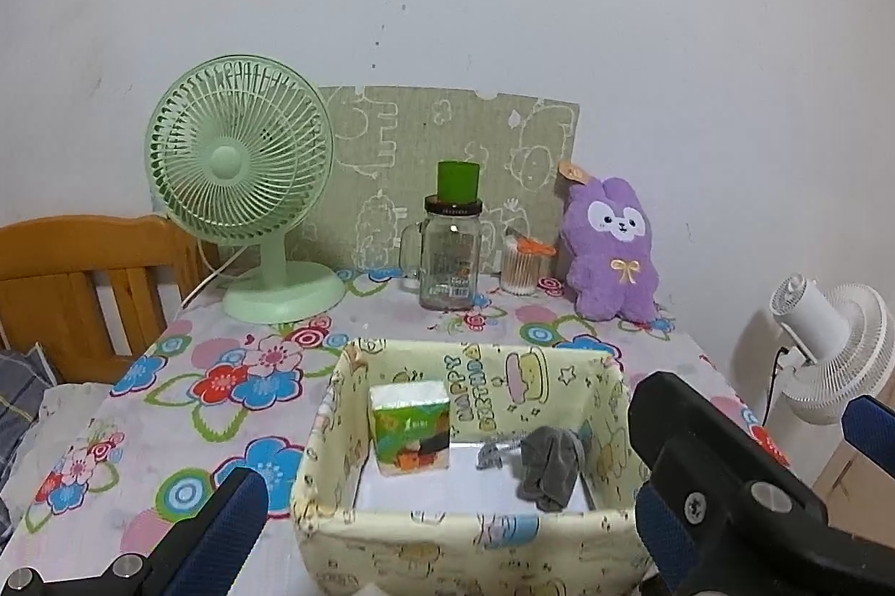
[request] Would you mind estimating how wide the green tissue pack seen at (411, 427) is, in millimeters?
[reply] Something like 53 millimeters.
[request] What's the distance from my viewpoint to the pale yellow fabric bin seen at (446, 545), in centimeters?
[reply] Around 18.7 centimeters.
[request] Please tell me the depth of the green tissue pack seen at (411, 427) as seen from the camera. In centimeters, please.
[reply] The depth is 29.4 centimeters.
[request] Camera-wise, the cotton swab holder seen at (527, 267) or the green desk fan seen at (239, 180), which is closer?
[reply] The green desk fan is in front.
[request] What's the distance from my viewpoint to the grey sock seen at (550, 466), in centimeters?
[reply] Roughly 28.5 centimeters from the viewpoint.
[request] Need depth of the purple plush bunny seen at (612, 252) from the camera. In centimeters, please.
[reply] 56.2 centimeters from the camera.
